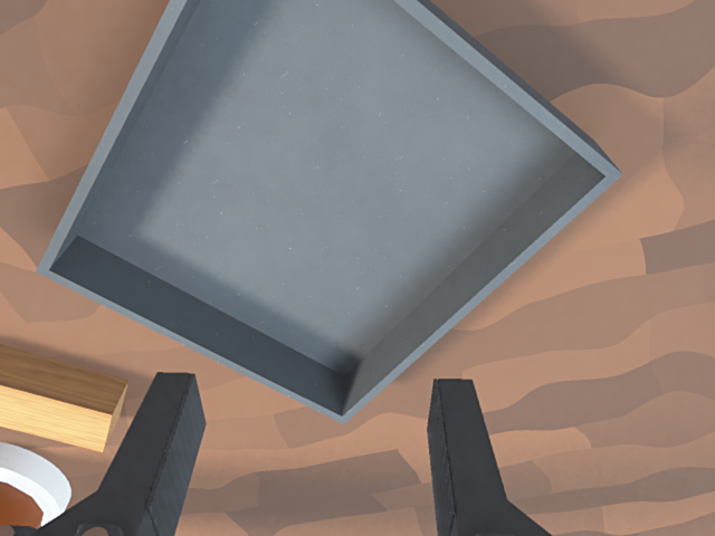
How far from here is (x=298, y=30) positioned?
216 millimetres

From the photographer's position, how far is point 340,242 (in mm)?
272

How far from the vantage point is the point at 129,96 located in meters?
0.202

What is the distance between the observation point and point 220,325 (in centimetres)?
29.0

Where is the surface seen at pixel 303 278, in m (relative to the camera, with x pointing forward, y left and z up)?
(0.284, 0.027, -0.005)

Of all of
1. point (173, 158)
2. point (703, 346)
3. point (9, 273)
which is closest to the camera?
point (173, 158)

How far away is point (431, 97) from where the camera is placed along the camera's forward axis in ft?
0.755

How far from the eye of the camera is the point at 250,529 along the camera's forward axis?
16.73 inches

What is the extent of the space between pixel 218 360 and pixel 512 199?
161 mm

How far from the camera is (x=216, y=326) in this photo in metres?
0.287

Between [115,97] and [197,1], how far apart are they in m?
0.059

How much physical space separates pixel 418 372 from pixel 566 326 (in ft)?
0.282

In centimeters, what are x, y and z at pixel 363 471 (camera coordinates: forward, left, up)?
(38.1, -0.4, -13.8)

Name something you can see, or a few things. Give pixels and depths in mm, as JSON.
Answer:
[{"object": "block", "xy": [58, 399], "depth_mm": 307}, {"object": "tray", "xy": [318, 189], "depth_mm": 255}]

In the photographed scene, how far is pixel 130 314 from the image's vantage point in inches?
10.28

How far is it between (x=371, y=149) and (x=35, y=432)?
0.253m

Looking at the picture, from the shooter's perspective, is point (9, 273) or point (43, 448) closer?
point (9, 273)
